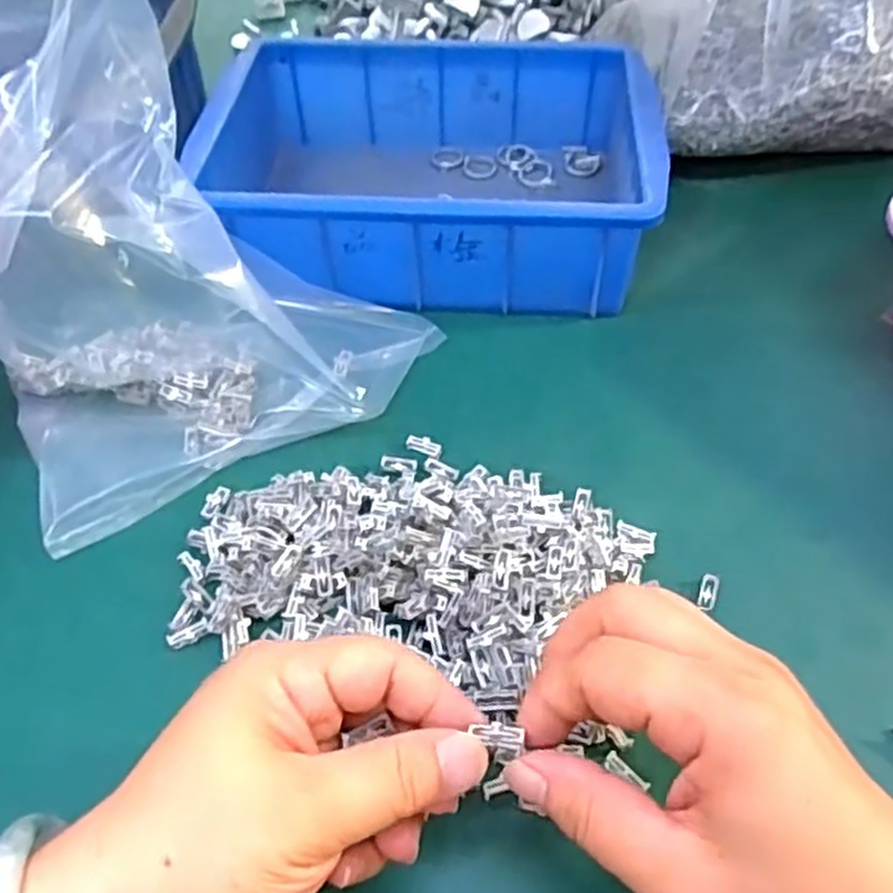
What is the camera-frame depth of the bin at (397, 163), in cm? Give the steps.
Opposite edges: (182, 160), (668, 184)
True span across the view ≈ 28.0 cm
Span in pixels = √((668 - 182)² + (184 - 160)²) = 487 px
Focal length ≈ 790 px
Distance = focal length × true span / span in pixels = 790 × 28.0 / 487 = 45.4 cm
